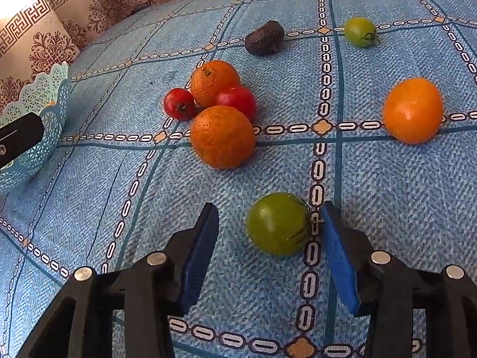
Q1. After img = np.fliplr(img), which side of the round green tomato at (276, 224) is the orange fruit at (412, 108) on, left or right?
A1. left

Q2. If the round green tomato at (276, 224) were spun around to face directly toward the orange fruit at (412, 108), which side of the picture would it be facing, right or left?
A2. right

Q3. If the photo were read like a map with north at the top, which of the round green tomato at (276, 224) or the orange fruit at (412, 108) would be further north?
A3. the orange fruit

